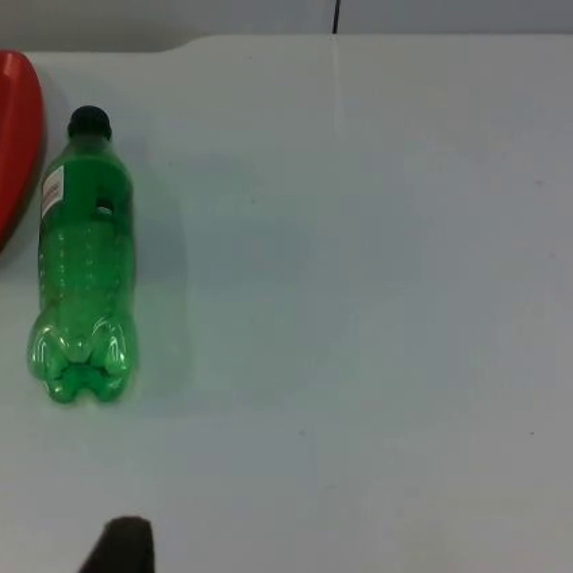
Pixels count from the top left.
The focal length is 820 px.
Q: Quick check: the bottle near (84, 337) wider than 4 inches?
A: Nope
